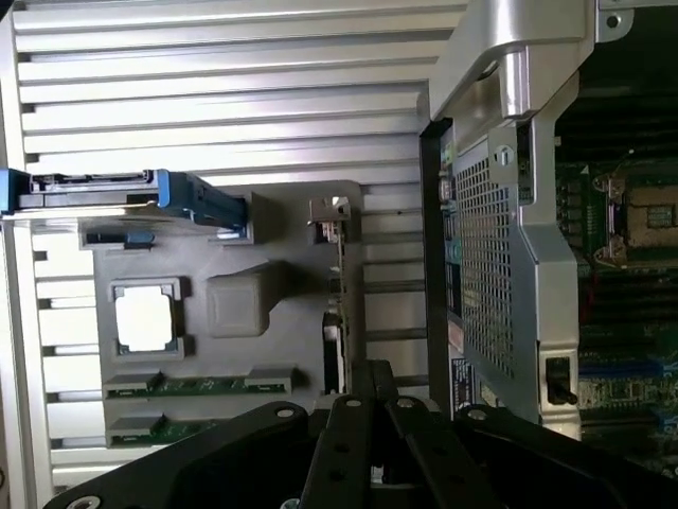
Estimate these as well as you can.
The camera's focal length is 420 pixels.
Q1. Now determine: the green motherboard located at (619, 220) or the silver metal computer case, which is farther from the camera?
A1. the green motherboard

